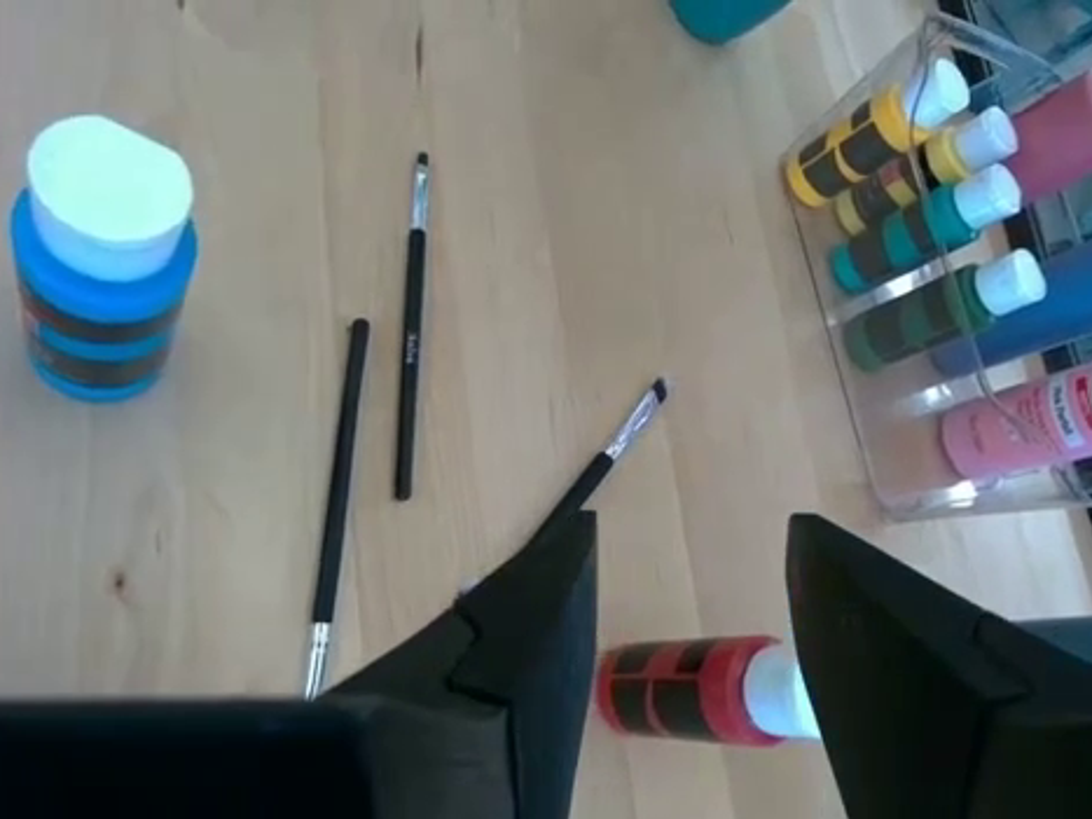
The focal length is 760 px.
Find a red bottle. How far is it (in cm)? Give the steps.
Location: (693, 693)
Edge pixels: (703, 640), (708, 740)
Span in the image = sqrt((708 - 703)**2 + (740 - 640)**2) = 100 px
Physical span ~ 3.1 cm
Distance = focal length * physical span / span in the image = 760 * 3.1 / 100 = 23.6 cm
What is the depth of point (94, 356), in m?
0.19
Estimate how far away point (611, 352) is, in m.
0.34
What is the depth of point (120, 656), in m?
0.21
